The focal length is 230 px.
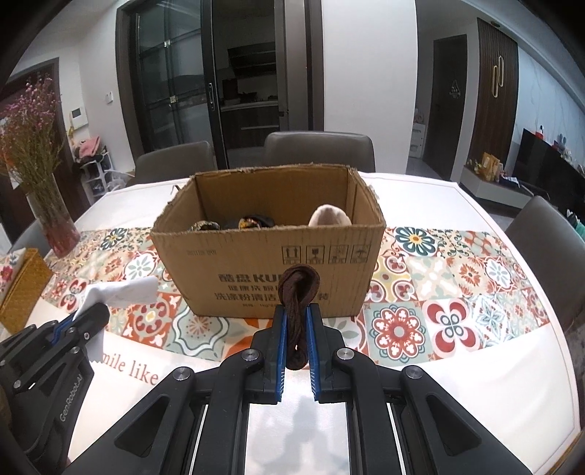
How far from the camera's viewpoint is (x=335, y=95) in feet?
3.706

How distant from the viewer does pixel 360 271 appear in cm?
22.6

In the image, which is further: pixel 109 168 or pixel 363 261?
pixel 109 168

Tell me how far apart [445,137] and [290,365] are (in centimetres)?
343.2

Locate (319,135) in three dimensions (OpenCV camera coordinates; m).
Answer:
(0.078, -0.389, 0.678)

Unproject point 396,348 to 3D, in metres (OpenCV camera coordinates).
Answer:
(0.129, 0.124, 0.252)

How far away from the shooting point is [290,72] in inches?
47.60

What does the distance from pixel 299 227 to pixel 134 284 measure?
14.8 cm

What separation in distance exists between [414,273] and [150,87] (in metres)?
2.057

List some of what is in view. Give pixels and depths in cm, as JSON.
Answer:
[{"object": "cardboard box", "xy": [263, 256], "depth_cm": 21.0}, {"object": "tablecloth", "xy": [439, 311], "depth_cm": 28.5}]

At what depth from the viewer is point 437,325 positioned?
26.8cm

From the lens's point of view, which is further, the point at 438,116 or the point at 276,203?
the point at 438,116

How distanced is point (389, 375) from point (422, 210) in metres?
0.543

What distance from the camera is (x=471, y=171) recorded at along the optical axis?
5.849ft

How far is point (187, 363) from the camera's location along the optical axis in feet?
0.796

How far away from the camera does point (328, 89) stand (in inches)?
43.62

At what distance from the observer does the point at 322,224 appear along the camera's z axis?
0.289 meters

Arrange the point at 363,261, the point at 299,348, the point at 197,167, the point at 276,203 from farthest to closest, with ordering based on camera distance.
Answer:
the point at 197,167 > the point at 276,203 > the point at 363,261 > the point at 299,348
